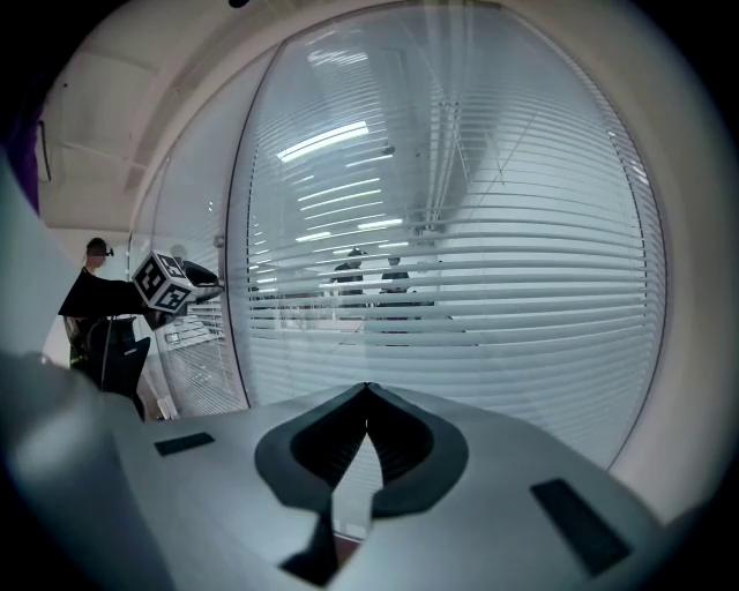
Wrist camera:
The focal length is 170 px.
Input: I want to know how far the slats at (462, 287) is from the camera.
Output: 23 cm
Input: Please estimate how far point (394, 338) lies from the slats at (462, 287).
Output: 12 cm
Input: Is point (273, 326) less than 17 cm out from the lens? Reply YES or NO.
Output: NO
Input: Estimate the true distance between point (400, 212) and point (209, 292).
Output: 41 cm
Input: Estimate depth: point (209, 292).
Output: 30 cm
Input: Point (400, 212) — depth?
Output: 24 cm
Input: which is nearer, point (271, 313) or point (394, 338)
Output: point (394, 338)
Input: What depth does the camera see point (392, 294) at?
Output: 25 cm
